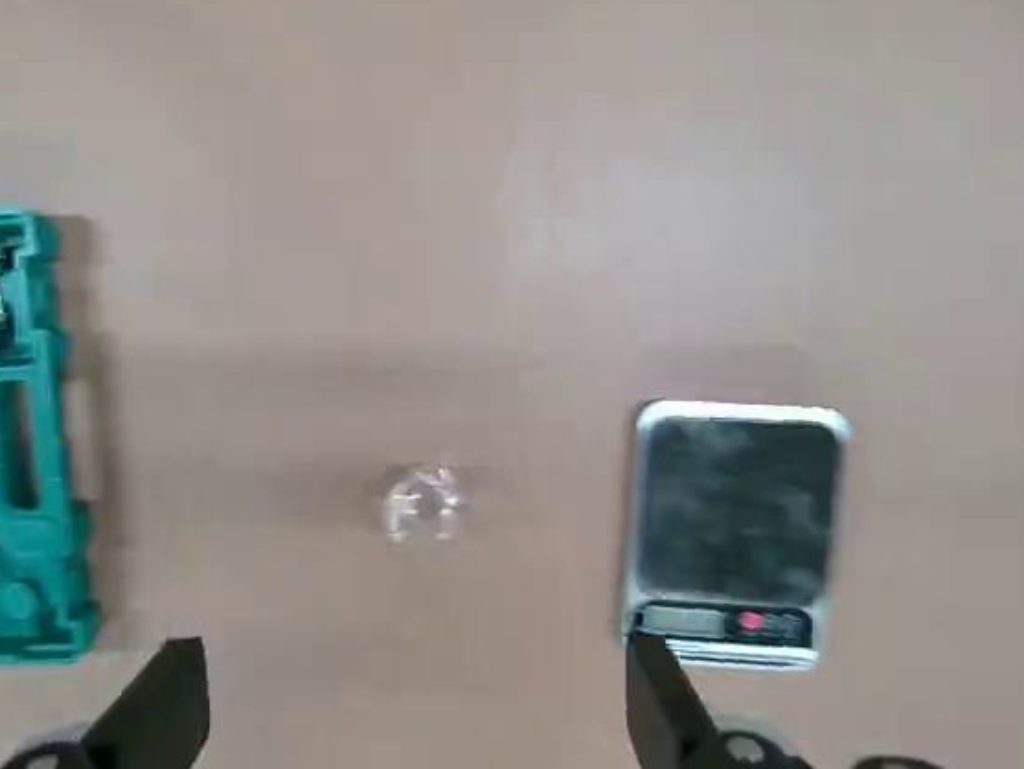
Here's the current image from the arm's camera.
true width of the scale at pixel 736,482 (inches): 6
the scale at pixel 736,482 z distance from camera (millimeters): 508
